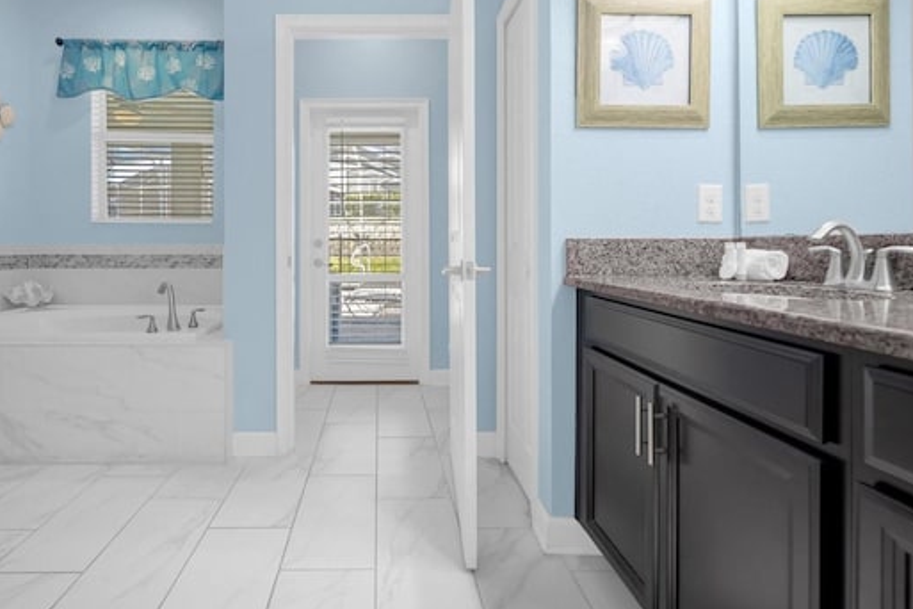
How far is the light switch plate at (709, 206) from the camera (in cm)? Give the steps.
Edges: (710, 184), (710, 223)
Actual size ≈ 12.6 cm
Size in the image = 223 − 184 = 39 px
Focal length ≈ 580 px
Depth = focal length × actual size / size in the image = 580 × 12.6 / 39 = 187.4 cm
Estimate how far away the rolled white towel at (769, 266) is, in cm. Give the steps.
Edges: (744, 264), (789, 264)
Actual size ≈ 12.3 cm
Size in the image = 789 − 744 = 45 px
Depth = focal length × actual size / size in the image = 580 × 12.3 / 45 = 158.5 cm
